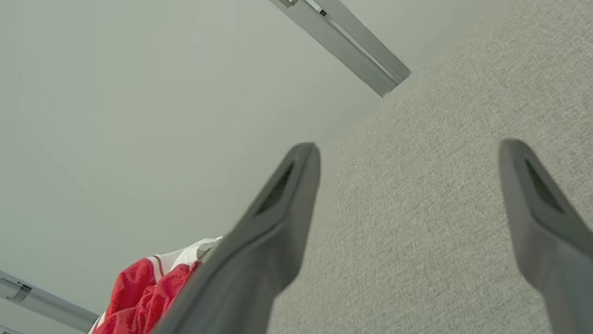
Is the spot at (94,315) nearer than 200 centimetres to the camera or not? Yes.
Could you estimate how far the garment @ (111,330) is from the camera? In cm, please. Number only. 56.1
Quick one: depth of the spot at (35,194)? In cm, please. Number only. 106.7
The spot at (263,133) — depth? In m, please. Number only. 0.893
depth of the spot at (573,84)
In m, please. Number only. 0.243
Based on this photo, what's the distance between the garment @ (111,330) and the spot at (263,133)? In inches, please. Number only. 17.1
